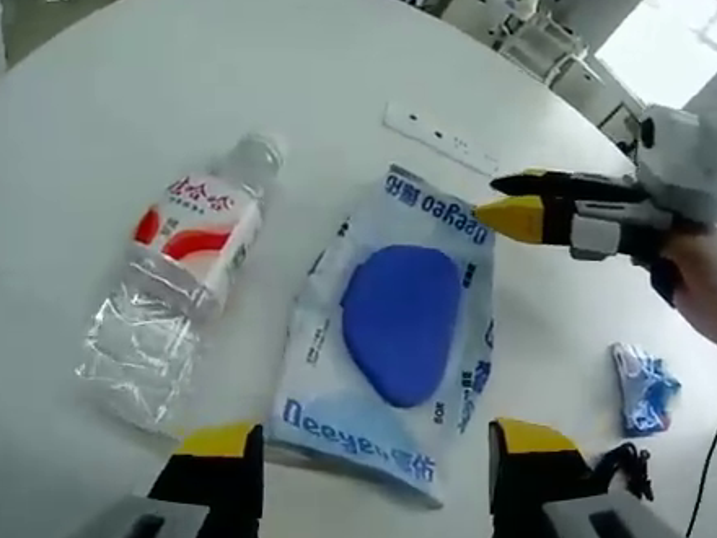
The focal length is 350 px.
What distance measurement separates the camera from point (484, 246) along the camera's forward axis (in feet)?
0.841

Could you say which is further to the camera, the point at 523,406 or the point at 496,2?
the point at 496,2

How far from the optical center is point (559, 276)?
1.014 feet

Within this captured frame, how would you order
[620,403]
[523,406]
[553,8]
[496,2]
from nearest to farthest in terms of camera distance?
1. [523,406]
2. [620,403]
3. [496,2]
4. [553,8]

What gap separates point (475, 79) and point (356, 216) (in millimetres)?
449

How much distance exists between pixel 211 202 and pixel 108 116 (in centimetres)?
18.0

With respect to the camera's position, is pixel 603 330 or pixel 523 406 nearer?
pixel 523 406

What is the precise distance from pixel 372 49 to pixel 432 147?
208 millimetres

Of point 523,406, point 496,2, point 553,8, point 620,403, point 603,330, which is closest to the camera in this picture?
point 523,406

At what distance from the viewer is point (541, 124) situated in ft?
1.728

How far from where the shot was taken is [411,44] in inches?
18.85

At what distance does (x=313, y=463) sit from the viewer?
154mm

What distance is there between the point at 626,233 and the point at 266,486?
0.818ft

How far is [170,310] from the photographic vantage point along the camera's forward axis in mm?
120

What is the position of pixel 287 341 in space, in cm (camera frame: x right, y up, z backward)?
(-3.6, -3.7, -17.0)

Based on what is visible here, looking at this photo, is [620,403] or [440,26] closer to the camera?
[620,403]

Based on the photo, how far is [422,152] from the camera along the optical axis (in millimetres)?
317

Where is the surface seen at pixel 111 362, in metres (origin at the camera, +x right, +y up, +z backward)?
(-0.108, -0.040, -0.117)

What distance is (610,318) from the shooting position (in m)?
0.317

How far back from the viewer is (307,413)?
15.0 centimetres

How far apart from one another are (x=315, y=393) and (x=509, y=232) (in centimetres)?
14.2

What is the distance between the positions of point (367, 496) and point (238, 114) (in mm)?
287

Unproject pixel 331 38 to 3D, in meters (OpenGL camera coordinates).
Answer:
(-0.040, 0.311, -0.388)
